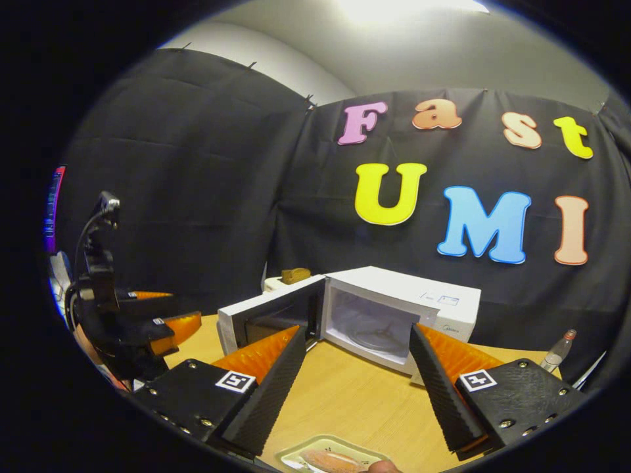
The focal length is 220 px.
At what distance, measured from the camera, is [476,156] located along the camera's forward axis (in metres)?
0.60

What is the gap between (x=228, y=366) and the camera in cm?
8.9

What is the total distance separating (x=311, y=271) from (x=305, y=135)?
99.2 centimetres

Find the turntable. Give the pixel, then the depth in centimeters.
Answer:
(369, 336), 51.6 centimeters

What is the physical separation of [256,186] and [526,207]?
1.35 meters

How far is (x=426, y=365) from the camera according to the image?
9.2 centimetres

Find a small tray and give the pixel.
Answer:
(290, 454)

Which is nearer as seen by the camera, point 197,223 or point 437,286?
point 437,286

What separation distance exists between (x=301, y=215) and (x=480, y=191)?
86.8 centimetres

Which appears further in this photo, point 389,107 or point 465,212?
point 389,107

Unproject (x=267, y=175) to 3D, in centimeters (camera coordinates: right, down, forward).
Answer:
(-31.0, -43.0, 124.6)

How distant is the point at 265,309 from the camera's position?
0.35 m

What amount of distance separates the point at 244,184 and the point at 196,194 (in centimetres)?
30.5

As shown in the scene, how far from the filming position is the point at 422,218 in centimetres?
74.9

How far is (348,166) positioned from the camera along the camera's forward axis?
3.331 ft

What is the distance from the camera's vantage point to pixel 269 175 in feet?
4.11

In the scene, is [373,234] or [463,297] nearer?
[463,297]

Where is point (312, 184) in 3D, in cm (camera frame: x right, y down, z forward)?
(-2.3, -32.3, 113.8)

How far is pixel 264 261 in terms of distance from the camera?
120.7cm

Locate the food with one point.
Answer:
[330, 460]
